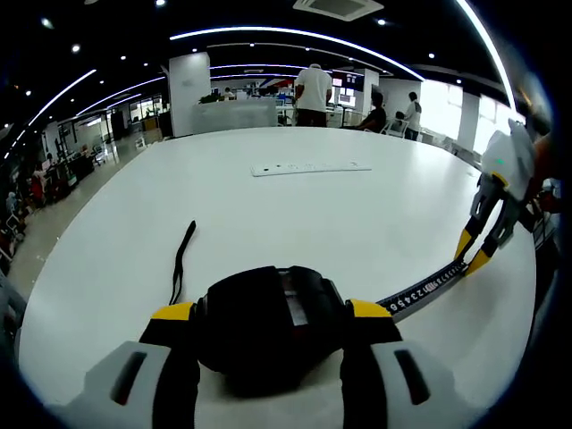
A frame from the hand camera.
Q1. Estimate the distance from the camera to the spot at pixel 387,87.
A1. roughly 4.666 m

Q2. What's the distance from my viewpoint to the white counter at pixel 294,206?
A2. roughly 0.278 m

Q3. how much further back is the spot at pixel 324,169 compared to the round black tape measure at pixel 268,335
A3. roughly 0.342 m

